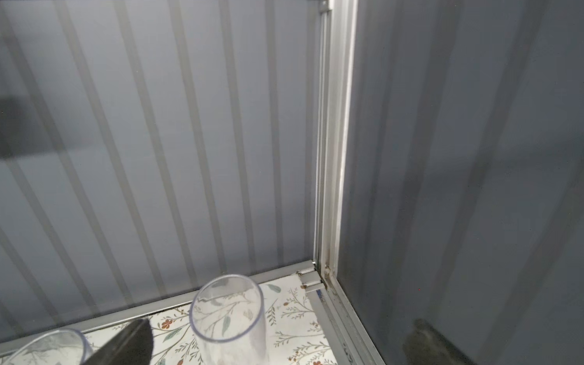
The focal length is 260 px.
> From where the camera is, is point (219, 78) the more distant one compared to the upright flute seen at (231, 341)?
yes
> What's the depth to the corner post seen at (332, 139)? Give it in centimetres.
Close to 41.2 centimetres.
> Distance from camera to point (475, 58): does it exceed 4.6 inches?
yes
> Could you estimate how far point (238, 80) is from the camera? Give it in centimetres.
It's about 35.4 centimetres away.
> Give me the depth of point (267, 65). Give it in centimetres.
Its depth is about 35.7 centimetres.
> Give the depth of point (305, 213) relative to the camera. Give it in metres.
Looks like 0.495 metres.
